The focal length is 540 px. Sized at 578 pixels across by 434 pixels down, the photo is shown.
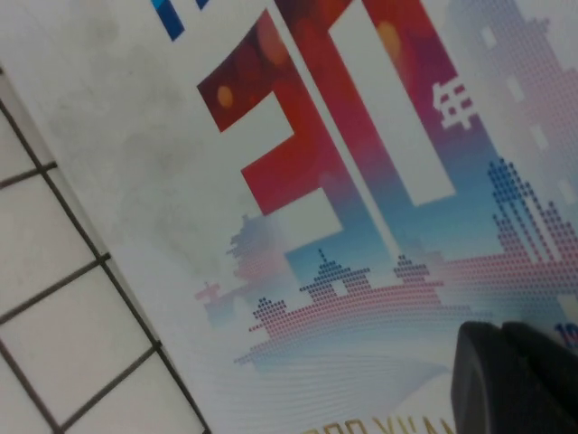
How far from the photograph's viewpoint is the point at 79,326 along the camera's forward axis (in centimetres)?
20.4

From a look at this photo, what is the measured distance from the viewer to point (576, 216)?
11.3 centimetres

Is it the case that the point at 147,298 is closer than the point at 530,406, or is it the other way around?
the point at 530,406

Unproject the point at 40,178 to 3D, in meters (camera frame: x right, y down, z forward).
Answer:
(-0.095, -0.018, 0.214)

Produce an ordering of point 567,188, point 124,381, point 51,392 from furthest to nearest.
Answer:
point 124,381 > point 51,392 > point 567,188

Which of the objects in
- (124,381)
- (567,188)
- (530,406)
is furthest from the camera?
(124,381)

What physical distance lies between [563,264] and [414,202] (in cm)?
3.8

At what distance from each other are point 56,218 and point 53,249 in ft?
0.041

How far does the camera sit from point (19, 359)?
0.606 ft

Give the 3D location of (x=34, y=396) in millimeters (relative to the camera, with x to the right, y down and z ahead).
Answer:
(-84, 58, 184)

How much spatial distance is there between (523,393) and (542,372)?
1.1cm

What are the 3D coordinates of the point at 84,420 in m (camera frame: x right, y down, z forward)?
(-0.071, 0.069, 0.193)

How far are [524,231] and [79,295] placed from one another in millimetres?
160

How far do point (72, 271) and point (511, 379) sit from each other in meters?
0.171

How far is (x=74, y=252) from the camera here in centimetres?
21.4

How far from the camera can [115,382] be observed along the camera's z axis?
206 mm

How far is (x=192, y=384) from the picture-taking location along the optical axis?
0.679 feet

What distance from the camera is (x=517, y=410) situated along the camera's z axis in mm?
77

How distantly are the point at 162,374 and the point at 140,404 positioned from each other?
1.5cm

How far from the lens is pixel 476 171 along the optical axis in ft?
0.417

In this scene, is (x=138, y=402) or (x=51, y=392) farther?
(x=138, y=402)

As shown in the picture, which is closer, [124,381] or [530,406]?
[530,406]

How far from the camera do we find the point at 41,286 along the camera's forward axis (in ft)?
0.655
